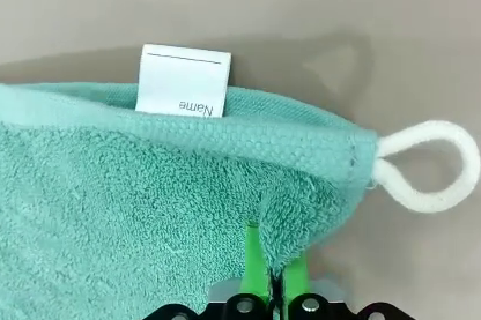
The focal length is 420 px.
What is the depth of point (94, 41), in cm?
14.2
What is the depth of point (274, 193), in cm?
13.9
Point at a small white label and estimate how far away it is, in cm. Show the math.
Location: (183, 82)
Endpoints: (180, 114), (186, 49)
Apparent span = sqrt((186 - 180)**2 + (114 - 49)**2) = 65 px
Real span ~ 2.2 cm
Depth = focal length * real span / apparent span = 420 * 2.2 / 65 = 14.2 cm
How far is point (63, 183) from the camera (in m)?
0.15
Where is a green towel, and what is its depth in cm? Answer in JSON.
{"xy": [61, 213], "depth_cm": 15.8}
